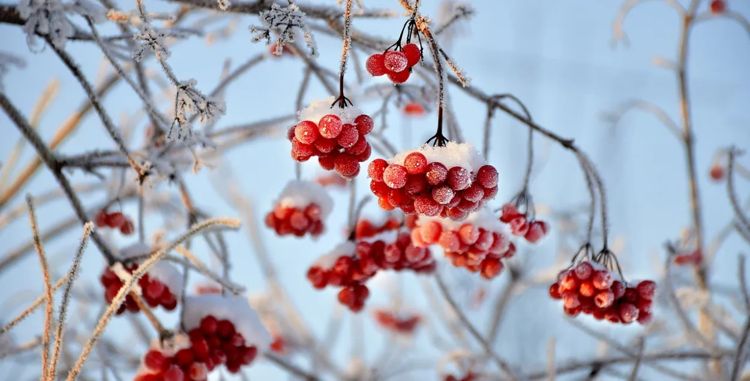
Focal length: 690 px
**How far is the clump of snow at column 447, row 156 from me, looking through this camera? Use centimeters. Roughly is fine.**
Approx. 28 cm

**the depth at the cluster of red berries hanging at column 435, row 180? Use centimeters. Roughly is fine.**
Approx. 27 cm

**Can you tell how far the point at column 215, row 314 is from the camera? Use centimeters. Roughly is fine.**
Approx. 39 cm

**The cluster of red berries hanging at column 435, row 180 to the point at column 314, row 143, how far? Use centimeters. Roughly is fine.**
Approx. 5 cm

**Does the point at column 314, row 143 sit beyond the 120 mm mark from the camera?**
Yes

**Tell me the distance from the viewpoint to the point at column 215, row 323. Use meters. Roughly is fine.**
Approx. 0.38 m

